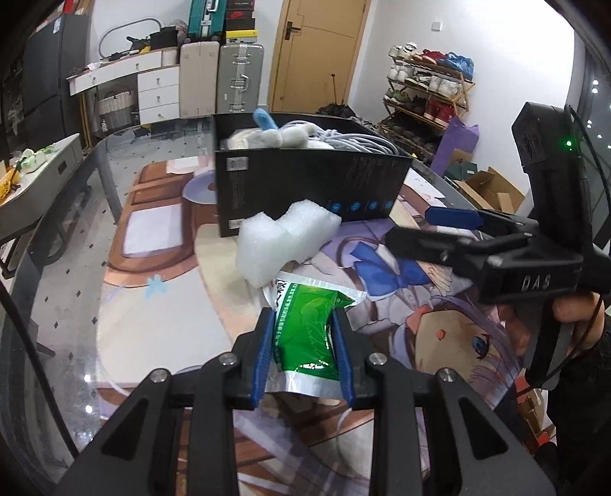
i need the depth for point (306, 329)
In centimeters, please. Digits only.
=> 11.3
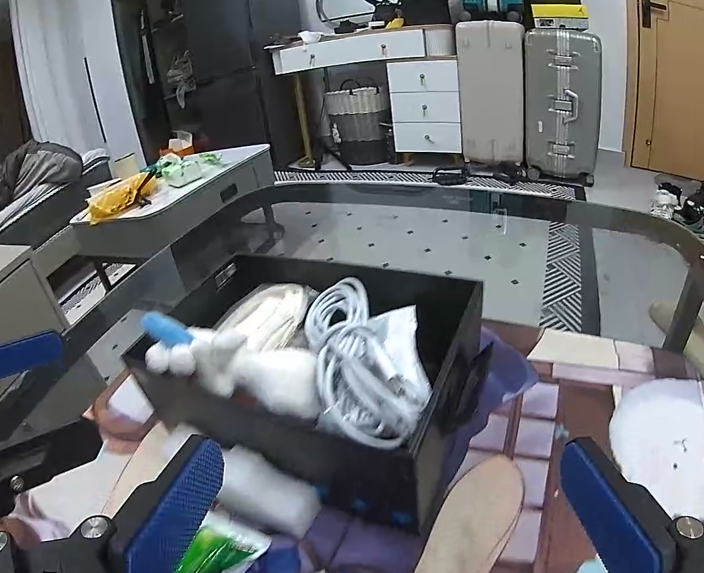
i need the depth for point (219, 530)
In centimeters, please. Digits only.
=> 17.8
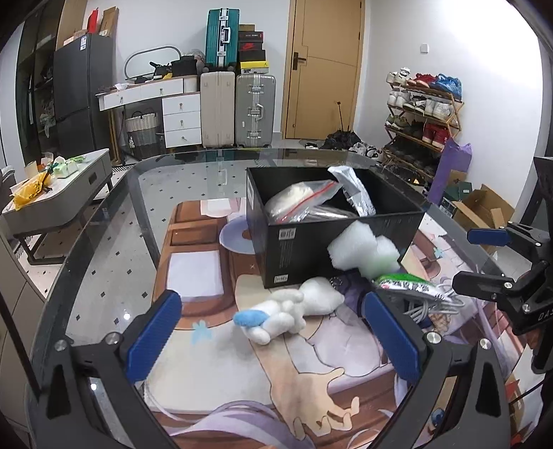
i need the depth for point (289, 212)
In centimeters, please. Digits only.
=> 18.8
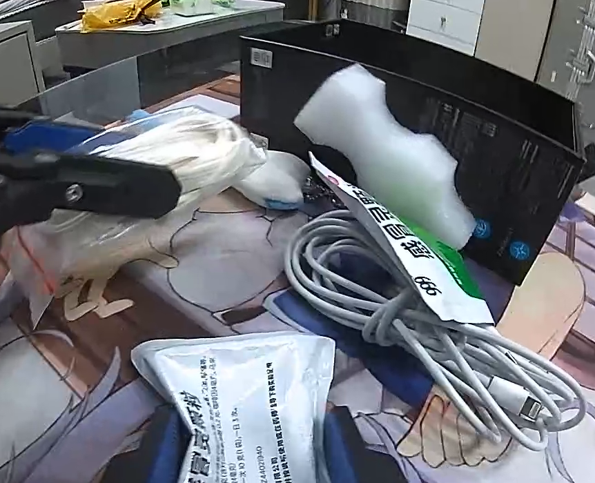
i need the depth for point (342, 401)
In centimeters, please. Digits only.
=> 13.5
